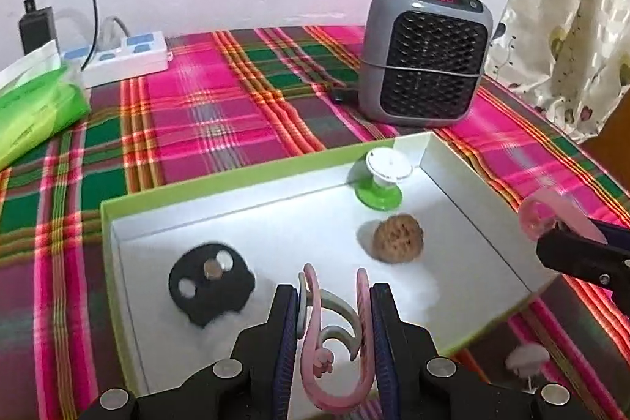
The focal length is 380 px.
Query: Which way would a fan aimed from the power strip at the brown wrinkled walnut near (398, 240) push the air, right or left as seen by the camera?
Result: right
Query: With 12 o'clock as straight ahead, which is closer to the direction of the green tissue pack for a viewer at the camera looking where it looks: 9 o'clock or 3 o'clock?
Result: 9 o'clock
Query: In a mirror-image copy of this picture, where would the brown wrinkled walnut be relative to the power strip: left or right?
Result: left
